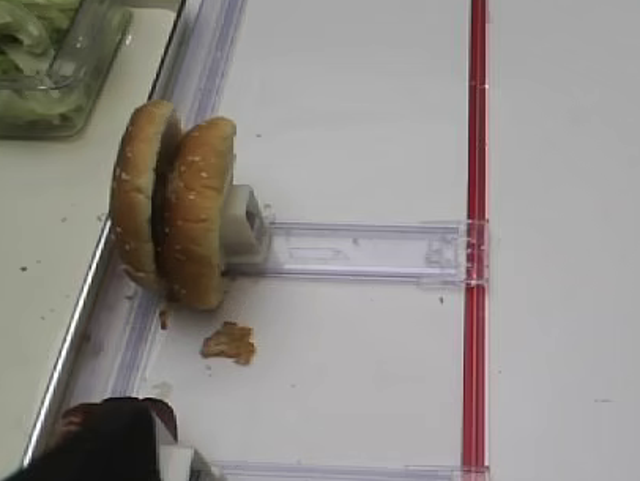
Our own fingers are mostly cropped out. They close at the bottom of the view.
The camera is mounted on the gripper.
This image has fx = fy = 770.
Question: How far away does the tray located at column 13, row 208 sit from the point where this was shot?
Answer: approx. 16.6 inches

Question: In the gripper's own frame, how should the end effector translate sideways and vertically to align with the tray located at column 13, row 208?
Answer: left 8.8 inches and down 2.3 inches

